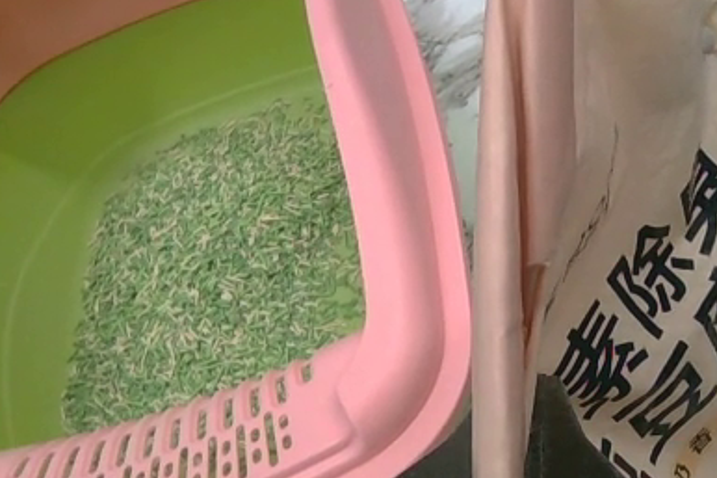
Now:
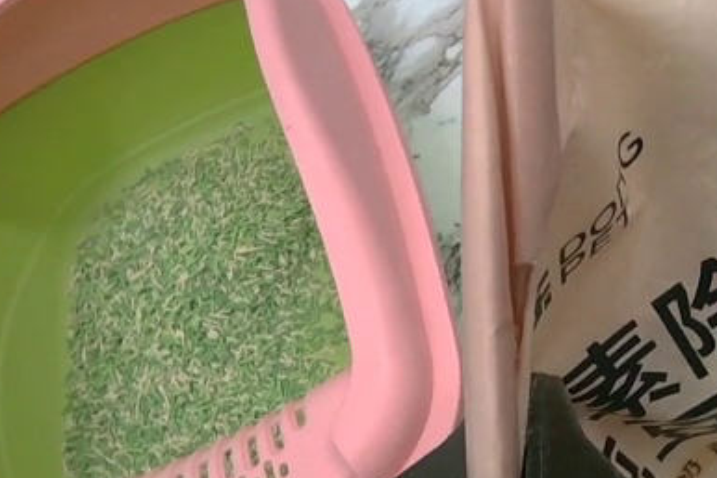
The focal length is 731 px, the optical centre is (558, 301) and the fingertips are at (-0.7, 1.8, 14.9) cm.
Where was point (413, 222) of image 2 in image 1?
[441, 197]
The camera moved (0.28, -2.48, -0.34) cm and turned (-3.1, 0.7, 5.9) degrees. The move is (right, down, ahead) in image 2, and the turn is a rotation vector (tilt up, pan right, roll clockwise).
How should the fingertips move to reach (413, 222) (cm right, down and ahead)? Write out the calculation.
In image 1: (441, 197)
Lens distortion: small
Corrected for the turn = (441, 197) rotated by (3.1, -0.7, -5.9) degrees = (419, 169)
Parallax in y = 169 − 222 = -53 px
Pixels from centre = 169 − 301 = -132 px
Depth = (focal length × move down − pixels from centre × move ahead) ÷ parallax = (731 × (-2.48) − (-132) × (-0.34)) ÷ (-53) = (-1812.88 − 44.88) ÷ (-53) = -1857.76 ÷ (-53) = 35.1 cm
Right of the camera = (x − centre x) × depth ÷ focal length = (413 − 558) × 35.1 ÷ 731 = -7.0 cm
Down from the camera = (y − centre y) × depth ÷ focal length = (222 − 301) × 35.1 ÷ 731 = -3.8 cm
From the fingertips = (right, down, depth) − fingertips = (-7.0, -3.8, 35.1) − (-0.7, 1.8, 14.9) = (-6.3, -5.6, 20.2) cm
Between the fingers? no
